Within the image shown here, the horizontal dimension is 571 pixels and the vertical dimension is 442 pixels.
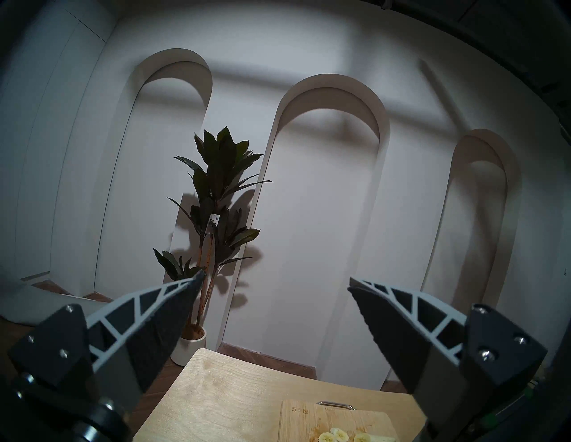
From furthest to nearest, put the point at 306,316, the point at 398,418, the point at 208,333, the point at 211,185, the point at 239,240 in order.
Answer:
the point at 306,316 → the point at 208,333 → the point at 239,240 → the point at 211,185 → the point at 398,418

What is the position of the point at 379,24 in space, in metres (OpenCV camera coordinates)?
(0.778, -1.522, 1.394)

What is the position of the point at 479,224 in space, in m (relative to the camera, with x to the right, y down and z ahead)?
(1.690, 0.045, 1.577)

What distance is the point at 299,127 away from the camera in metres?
1.631

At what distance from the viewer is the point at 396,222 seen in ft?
4.668

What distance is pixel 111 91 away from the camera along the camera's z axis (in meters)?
1.500

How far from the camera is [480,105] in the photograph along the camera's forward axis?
136.6 cm

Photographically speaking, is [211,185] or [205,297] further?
[205,297]

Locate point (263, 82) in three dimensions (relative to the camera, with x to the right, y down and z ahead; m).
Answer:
(-0.112, -0.962, 1.443)

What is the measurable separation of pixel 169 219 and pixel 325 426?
1677 mm

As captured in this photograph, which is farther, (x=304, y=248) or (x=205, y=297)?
(x=304, y=248)

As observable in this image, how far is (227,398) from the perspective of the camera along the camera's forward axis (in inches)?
15.95

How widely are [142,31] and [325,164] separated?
196.2 cm

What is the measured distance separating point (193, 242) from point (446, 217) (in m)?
1.955

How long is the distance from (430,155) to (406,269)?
32.05 inches

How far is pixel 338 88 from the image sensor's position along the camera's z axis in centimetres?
158.2

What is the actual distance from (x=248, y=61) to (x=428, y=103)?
4.375 ft

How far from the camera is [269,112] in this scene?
144.6 centimetres

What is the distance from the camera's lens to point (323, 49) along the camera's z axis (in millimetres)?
1421

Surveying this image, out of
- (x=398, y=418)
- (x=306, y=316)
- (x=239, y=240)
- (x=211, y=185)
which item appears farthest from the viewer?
(x=306, y=316)

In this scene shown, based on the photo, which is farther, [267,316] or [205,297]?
[267,316]

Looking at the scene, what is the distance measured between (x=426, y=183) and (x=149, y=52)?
2.353 metres

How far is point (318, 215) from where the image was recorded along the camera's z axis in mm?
1638
